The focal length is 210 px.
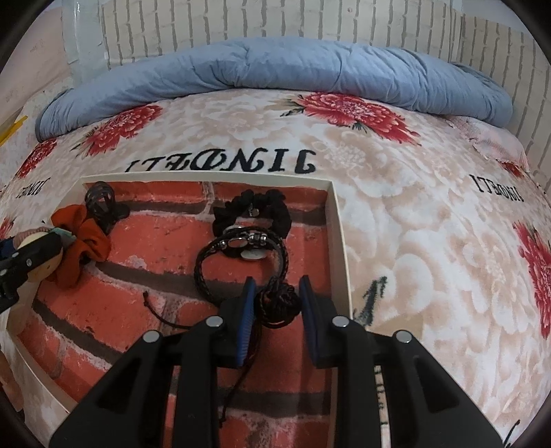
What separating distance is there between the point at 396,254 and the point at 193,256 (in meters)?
0.179

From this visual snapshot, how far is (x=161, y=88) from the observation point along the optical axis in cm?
43.3

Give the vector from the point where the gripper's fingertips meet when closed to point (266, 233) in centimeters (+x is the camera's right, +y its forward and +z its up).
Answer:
(-0.8, 2.5, 3.1)

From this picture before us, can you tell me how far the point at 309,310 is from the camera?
0.088 meters

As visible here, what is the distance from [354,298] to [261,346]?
0.079m

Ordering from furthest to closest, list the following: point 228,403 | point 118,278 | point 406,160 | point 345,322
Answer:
1. point 406,160
2. point 118,278
3. point 228,403
4. point 345,322

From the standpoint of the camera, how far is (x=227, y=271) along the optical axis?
0.523 feet

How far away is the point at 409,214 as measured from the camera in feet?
0.640

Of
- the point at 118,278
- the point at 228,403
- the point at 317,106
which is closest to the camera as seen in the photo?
the point at 228,403

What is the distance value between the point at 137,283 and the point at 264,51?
58.9 cm

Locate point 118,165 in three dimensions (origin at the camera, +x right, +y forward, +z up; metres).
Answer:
(-0.253, 0.262, 0.097)

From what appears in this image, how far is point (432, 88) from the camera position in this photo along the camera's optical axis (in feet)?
1.272

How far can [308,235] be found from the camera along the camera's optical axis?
0.184 metres

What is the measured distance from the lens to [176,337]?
0.068 m

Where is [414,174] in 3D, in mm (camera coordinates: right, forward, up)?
(181, 230, 67)

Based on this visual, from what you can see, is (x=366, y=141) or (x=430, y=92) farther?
(x=430, y=92)

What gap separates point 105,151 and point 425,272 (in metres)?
0.533

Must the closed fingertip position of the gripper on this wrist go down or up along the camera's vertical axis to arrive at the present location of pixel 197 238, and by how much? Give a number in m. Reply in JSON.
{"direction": "up", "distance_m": 0.026}

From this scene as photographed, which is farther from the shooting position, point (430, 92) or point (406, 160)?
point (430, 92)

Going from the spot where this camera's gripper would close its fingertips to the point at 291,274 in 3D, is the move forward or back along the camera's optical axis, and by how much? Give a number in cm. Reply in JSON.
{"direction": "forward", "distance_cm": 3.1}

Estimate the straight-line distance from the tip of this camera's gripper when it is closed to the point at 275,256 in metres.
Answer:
0.041

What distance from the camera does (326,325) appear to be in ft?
0.247

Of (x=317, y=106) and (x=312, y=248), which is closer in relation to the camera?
(x=312, y=248)

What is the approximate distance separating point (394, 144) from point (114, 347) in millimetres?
437

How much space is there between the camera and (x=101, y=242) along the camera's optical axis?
0.154 metres

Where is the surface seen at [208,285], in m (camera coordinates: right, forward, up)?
(-0.051, 0.151, -0.045)

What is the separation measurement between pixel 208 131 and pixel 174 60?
37.2 cm
